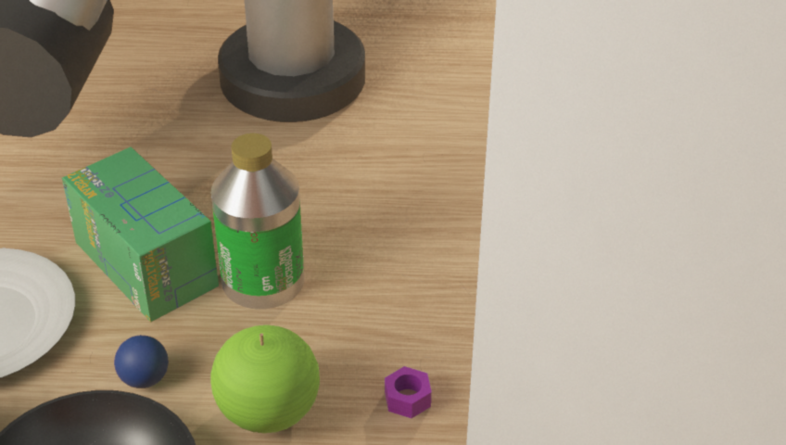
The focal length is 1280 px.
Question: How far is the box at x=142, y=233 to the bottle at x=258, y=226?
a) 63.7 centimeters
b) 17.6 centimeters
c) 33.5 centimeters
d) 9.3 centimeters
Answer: d)

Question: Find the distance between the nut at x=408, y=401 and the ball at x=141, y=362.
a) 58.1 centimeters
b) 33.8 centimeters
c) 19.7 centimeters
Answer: c)

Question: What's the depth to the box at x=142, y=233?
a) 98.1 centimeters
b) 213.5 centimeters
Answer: a)

